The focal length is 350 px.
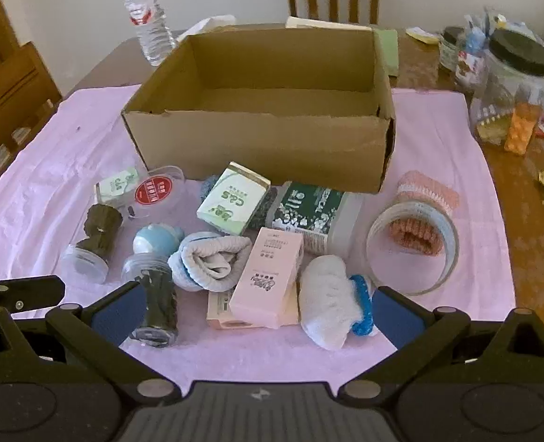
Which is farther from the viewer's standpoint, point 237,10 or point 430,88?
point 237,10

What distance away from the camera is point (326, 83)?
20.06 inches

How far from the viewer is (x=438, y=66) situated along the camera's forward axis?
22.32 inches

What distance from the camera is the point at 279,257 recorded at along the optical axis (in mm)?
286

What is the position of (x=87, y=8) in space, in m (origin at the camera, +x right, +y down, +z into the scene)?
(-0.955, -1.098, 1.389)

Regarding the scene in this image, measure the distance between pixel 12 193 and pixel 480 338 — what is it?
615 mm

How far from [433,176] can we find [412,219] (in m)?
0.109

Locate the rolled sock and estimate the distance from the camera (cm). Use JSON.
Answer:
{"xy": [331, 301], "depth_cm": 27.2}

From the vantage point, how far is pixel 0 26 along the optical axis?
1.386m

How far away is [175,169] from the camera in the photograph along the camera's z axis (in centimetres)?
39.7

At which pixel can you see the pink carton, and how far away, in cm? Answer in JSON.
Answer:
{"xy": [269, 277], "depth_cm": 27.3}

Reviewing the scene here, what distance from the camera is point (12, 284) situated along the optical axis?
0.146m

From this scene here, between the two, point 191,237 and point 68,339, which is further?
point 191,237

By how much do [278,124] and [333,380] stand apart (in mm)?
235

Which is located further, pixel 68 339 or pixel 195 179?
pixel 195 179

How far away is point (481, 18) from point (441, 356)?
1.871 feet

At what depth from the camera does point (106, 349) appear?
67 millimetres

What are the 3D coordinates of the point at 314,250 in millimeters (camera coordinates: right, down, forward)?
(40, 28, 327)

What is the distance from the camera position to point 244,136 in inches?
13.64
